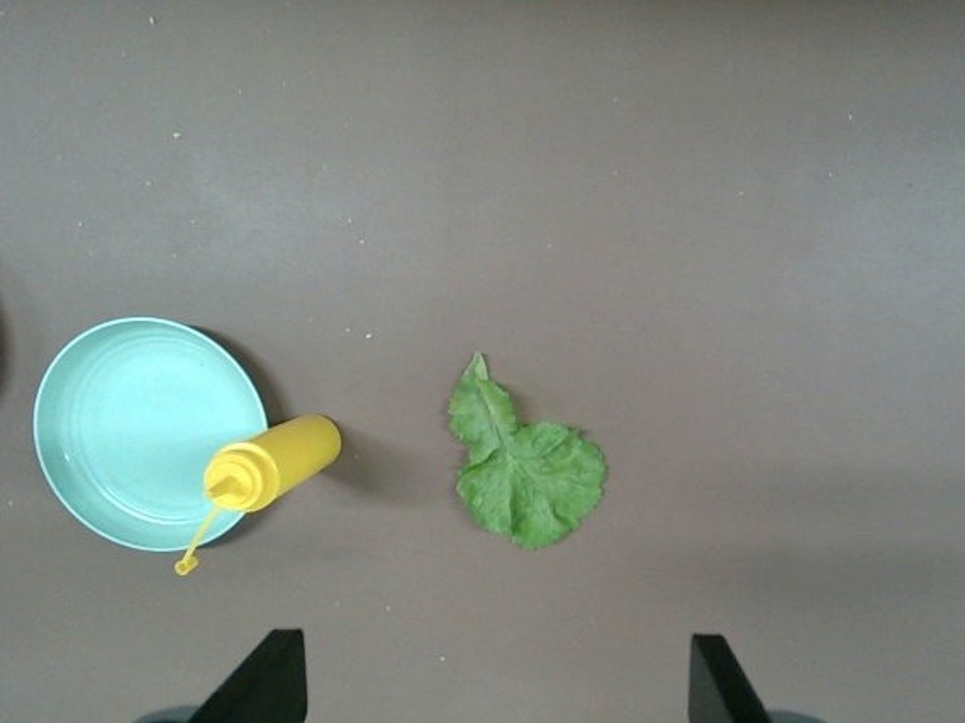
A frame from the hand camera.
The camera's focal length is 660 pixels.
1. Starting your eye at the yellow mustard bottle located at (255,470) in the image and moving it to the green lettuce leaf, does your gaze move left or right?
right
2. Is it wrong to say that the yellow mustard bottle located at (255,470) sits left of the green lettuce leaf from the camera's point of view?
no
